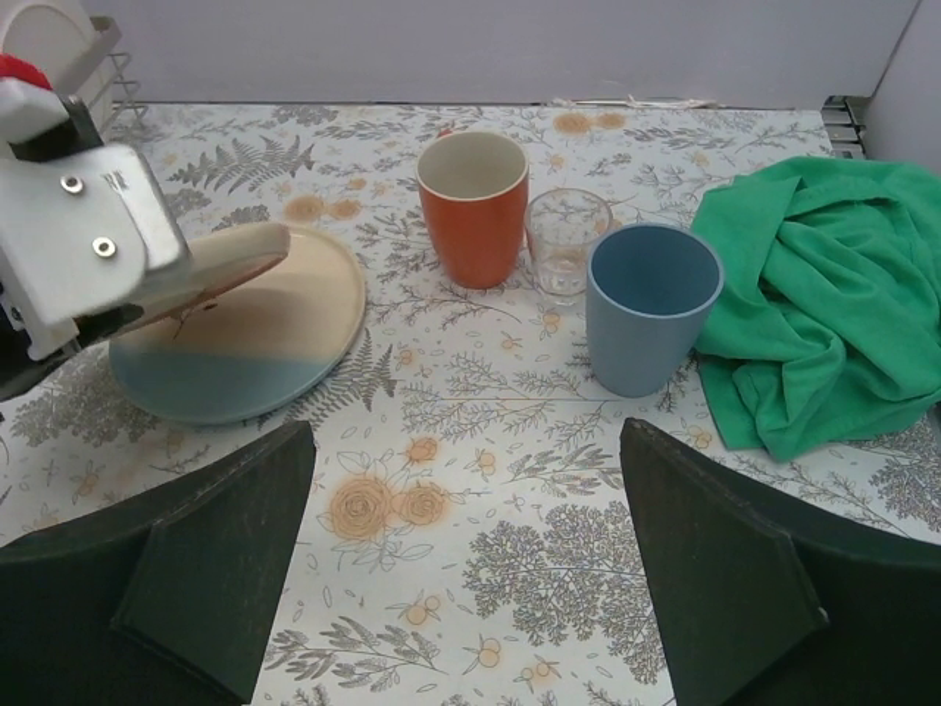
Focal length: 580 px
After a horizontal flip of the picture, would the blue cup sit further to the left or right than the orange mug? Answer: left
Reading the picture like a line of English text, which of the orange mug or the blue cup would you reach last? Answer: the blue cup
